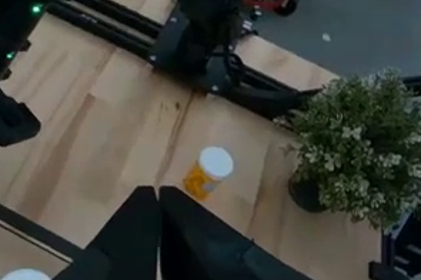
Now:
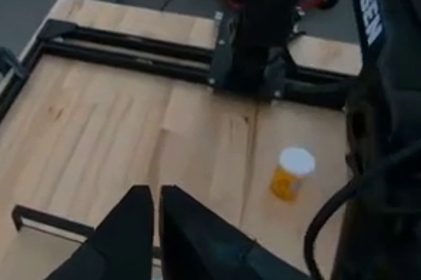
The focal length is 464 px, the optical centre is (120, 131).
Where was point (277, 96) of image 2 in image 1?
[214, 90]
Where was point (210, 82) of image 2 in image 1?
[151, 58]
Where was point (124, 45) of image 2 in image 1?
out of view
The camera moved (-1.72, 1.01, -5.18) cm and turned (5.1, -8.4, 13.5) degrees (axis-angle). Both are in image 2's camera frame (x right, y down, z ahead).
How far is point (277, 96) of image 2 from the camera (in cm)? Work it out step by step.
In image 1: (214, 90)
Lens distortion: small
With the camera's turn undone = (214, 90) rotated by (-5.1, 8.4, -13.5) degrees = (278, 101)
Parallax in y = 101 − 96 = 5 px, too small to triangulate
Estimated depth ≈ 75.9 cm
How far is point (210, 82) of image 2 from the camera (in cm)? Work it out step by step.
In image 1: (151, 58)
Lens distortion: small
With the camera's turn undone = (151, 58) rotated by (-5.1, 8.4, -13.5) degrees = (206, 85)
Parallax in x = 206 − 210 = -4 px, too small to triangulate
Estimated depth ≈ 76.8 cm
